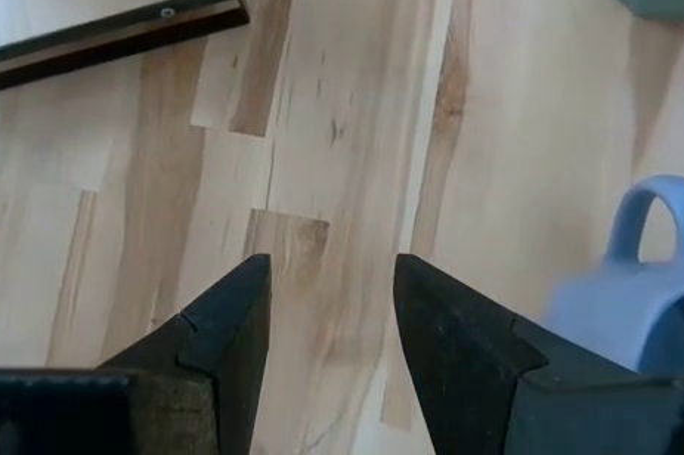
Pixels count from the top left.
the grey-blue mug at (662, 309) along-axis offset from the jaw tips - 3 cm.
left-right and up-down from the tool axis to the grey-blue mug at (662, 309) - Right 11 cm / down 3 cm.
